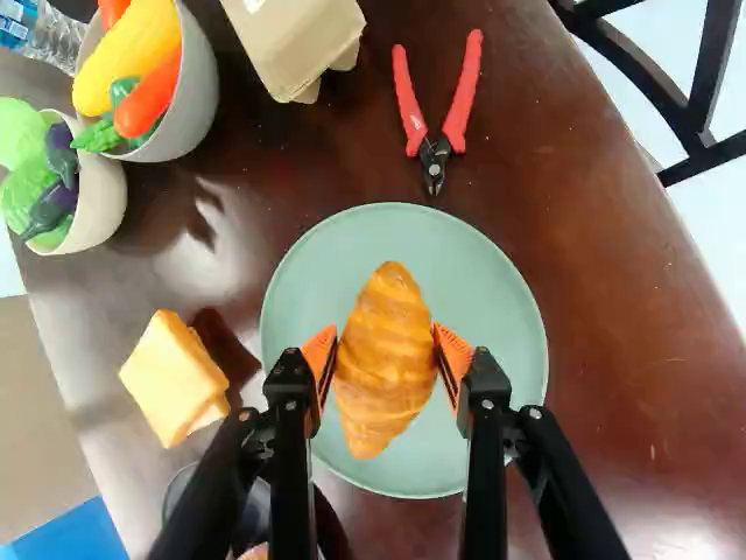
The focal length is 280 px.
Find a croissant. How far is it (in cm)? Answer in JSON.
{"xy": [386, 403], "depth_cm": 16.2}
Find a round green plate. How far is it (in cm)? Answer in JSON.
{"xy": [501, 305], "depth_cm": 21.3}
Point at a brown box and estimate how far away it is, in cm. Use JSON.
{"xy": [297, 40], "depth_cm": 20.0}
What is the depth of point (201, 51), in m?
0.242
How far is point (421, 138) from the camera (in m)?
0.225
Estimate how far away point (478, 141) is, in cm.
22.1
